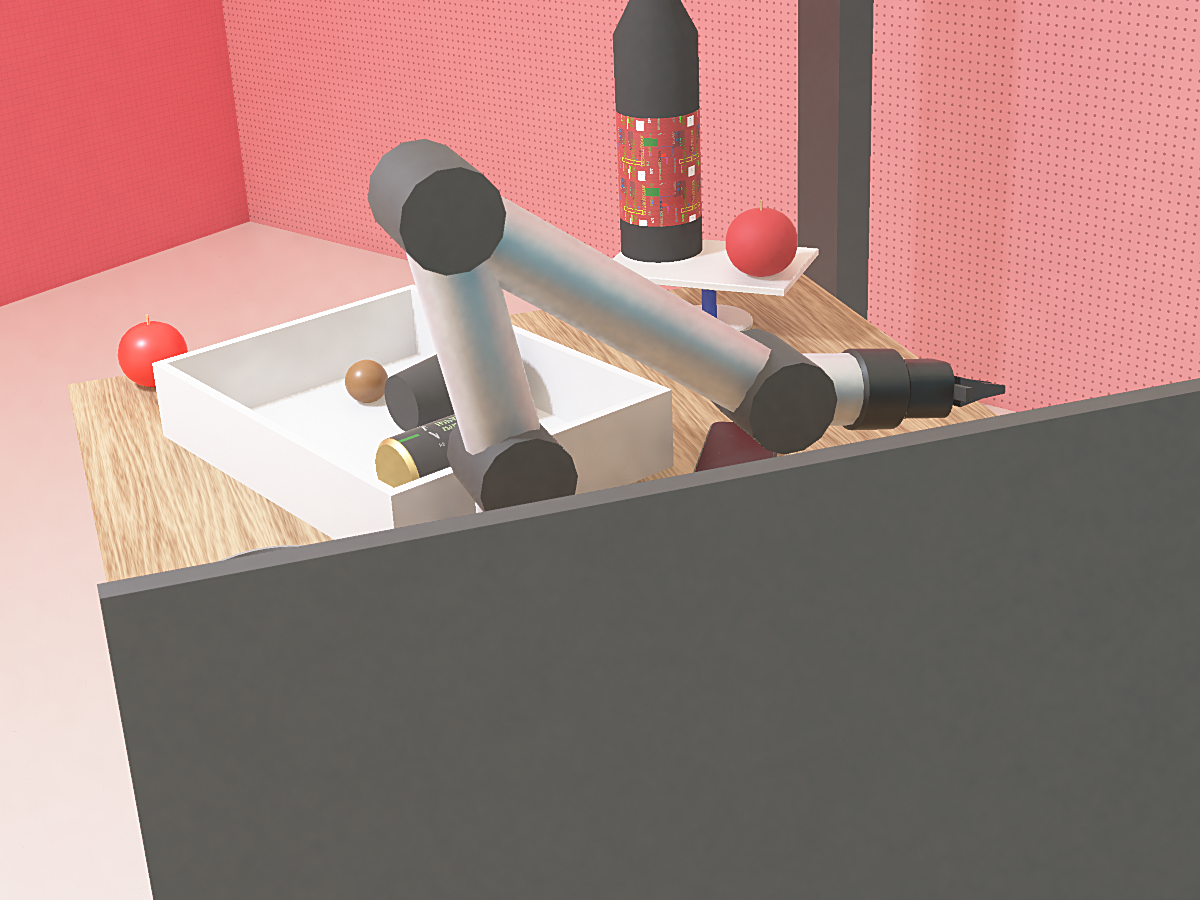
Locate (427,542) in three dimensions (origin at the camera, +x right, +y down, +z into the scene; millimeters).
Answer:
(-110, 59, 1174)

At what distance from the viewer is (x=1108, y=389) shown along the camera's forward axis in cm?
389.0

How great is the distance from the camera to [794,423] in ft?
4.846

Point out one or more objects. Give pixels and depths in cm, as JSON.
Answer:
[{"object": "ball", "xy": [366, 381], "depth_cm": 179.4}]

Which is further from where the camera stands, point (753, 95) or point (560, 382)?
point (753, 95)

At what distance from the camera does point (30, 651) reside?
329.1 cm

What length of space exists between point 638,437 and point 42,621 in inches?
81.95

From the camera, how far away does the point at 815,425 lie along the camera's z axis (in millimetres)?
1485

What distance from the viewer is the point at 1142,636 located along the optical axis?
1404 millimetres

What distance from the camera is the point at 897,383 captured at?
151.0cm

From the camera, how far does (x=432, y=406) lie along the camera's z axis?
5.581 ft

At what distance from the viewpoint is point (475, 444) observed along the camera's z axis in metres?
1.396

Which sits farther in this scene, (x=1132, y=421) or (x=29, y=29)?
(x=29, y=29)

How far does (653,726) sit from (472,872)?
0.162m

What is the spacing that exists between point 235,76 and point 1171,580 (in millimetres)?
4413

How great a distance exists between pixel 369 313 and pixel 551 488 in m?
0.542

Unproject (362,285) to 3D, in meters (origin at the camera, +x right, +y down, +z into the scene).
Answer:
(-0.643, -0.445, 4.997)

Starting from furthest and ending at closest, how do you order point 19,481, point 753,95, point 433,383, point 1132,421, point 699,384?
1. point 753,95
2. point 19,481
3. point 433,383
4. point 699,384
5. point 1132,421
